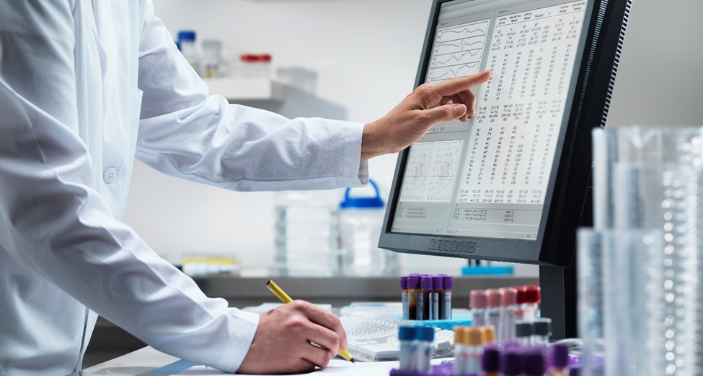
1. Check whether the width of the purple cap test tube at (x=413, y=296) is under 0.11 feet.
Yes
